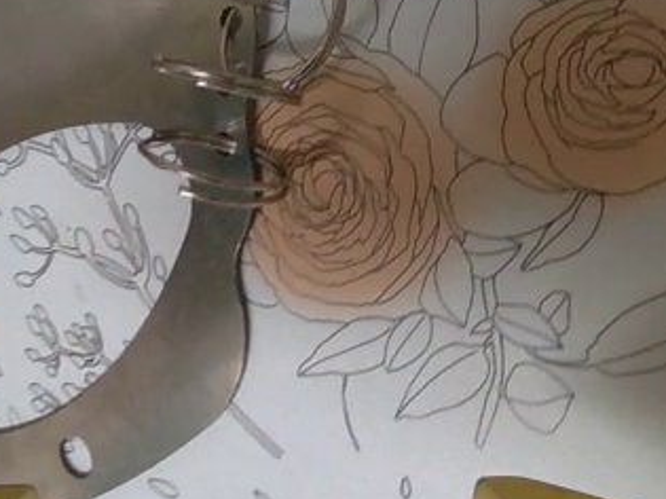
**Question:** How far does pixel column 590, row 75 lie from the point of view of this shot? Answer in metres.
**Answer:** 0.105 m.

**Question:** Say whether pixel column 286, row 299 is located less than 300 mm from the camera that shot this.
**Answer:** yes

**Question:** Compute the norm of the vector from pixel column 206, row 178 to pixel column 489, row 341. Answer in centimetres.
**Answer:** Straight line: 5.1 cm.

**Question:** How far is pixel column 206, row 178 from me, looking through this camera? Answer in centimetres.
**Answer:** Depth: 13.4 cm.

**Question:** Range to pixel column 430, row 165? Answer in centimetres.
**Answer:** Pixel column 430, row 165 sits about 11.7 cm away.

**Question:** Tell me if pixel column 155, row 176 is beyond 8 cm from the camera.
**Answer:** yes

